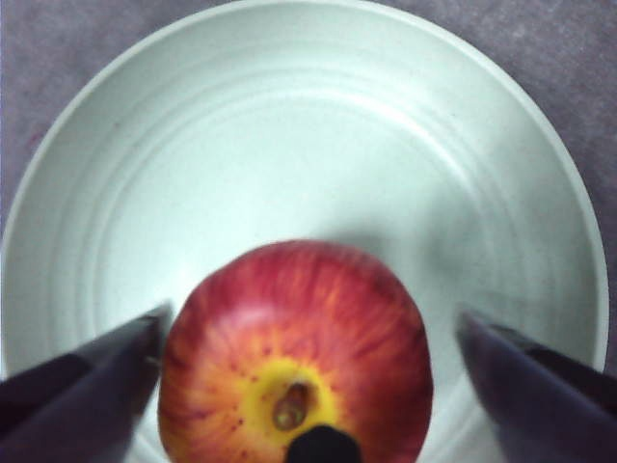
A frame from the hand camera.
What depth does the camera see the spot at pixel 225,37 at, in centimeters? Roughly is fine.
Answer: roughly 16 cm
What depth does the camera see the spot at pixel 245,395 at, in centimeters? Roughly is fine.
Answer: roughly 9 cm
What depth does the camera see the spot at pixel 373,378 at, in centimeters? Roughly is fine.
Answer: roughly 9 cm
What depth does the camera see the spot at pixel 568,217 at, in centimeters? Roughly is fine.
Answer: roughly 14 cm
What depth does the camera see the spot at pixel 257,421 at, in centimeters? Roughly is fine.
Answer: roughly 9 cm
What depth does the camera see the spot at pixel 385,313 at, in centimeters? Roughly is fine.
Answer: roughly 9 cm
